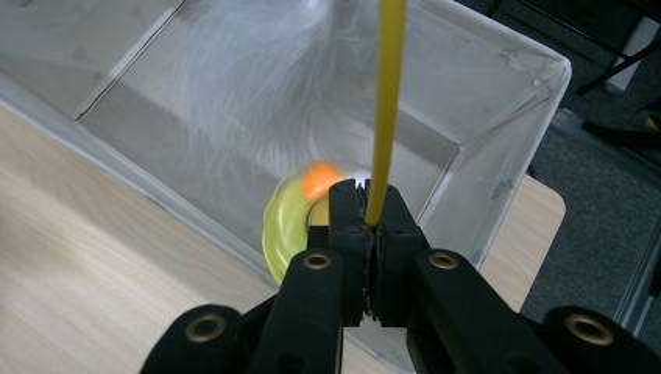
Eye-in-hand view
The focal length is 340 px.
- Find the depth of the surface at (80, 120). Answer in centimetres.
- Approx. 44.5 centimetres
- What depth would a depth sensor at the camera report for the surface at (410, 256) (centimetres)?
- Approx. 8.0 centimetres
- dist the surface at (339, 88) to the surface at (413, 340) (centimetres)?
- Approx. 42.8 centimetres
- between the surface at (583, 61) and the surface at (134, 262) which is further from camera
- The surface at (583, 61)
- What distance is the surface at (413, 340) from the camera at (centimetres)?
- Approx. 7.5 centimetres
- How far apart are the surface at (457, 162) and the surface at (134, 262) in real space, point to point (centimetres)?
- Approx. 42.7 centimetres
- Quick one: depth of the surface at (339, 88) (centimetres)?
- Approx. 46.7 centimetres
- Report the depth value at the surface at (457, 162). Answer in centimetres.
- Approx. 44.8 centimetres
